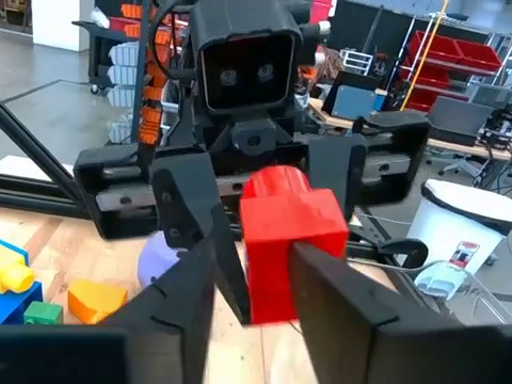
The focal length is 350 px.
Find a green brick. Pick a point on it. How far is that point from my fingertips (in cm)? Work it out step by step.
Where the fingertips would meet: at (251, 252), depth ≈ 10.9 cm
Green brick: at (43, 314), depth ≈ 34.2 cm
Forward = object depth - fingertip depth = 34.2 - 10.9 = 23.3 cm
Right of the fingertips ≈ -18.5 cm
Down from the fingertips ≈ 10.2 cm
Straight-line distance = √(forward² + right² + down²) = √(23.3² + (-18.5)² + 10.2²) = 31.5 cm
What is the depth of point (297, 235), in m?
0.106
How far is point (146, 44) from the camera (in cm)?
230.0
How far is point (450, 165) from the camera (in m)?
3.912
